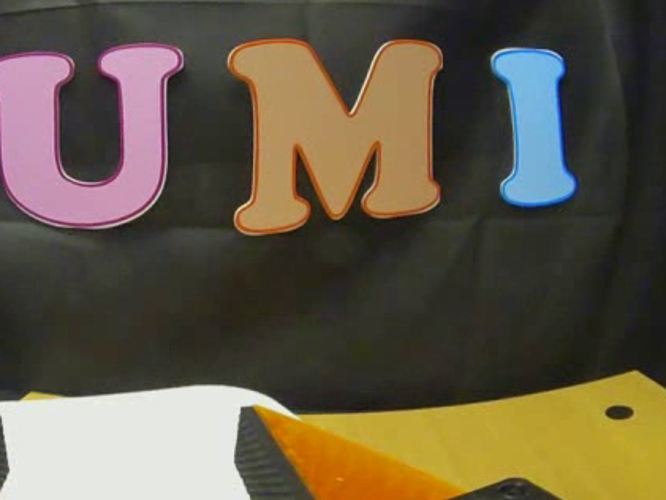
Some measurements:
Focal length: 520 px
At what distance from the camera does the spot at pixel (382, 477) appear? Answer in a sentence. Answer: Looking through the camera, the spot at pixel (382, 477) is about 11.6 cm away.
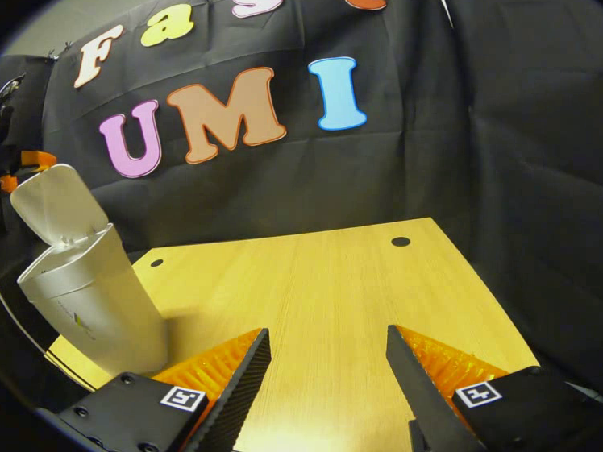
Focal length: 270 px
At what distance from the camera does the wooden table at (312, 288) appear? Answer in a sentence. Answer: Looking through the camera, the wooden table at (312, 288) is about 60.2 cm away.
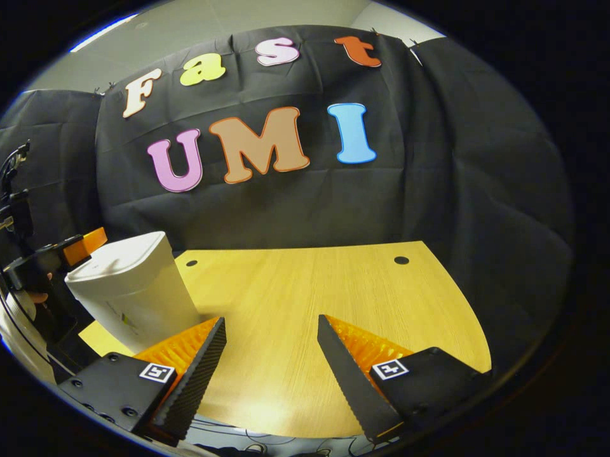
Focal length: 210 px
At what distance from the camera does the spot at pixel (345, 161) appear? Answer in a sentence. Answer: Looking through the camera, the spot at pixel (345, 161) is about 80.8 cm away.
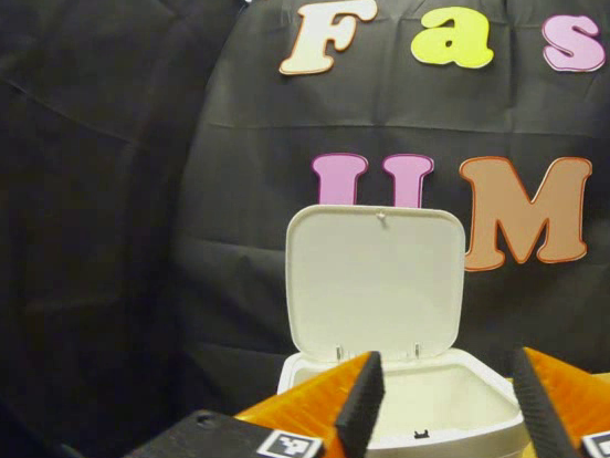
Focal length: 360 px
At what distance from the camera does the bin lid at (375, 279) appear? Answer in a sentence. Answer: Looking through the camera, the bin lid at (375, 279) is about 34.2 cm away.
